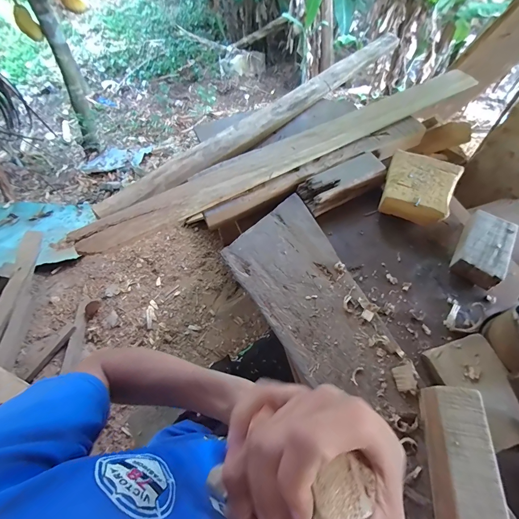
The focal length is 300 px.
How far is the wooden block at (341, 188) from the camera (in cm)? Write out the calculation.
Edges: (303, 202), (383, 163)
Real span ≈ 15.6 cm
Span in the image = √((383 − 303)² + (202 − 163)²) = 89 px
Distance from the camera = focal length × real span / span in the image = 300 × 15.6 / 89 = 52.6 cm
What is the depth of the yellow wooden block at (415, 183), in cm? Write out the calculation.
Edges: (385, 178), (451, 199)
Real span ≈ 11.8 cm
Span in the image = √((451 − 385)² + (199 − 178)²) = 69 px
Distance from the camera = focal length × real span / span in the image = 300 × 11.8 / 69 = 51.3 cm
